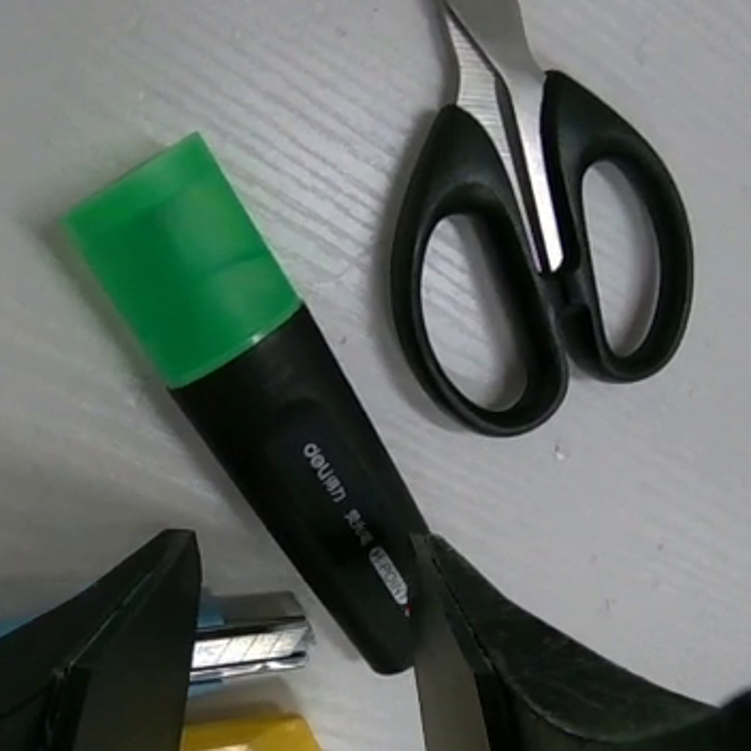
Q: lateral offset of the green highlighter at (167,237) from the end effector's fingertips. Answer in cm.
left 1.9
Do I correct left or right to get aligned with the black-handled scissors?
right
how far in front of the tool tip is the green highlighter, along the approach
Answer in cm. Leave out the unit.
2.4
